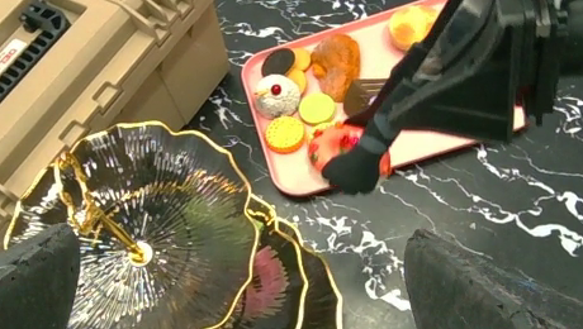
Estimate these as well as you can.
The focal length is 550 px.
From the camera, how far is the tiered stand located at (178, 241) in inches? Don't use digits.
Fourteen inches
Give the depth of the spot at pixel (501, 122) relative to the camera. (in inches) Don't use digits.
Fourteen inches
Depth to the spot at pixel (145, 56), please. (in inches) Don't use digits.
Twenty-one inches
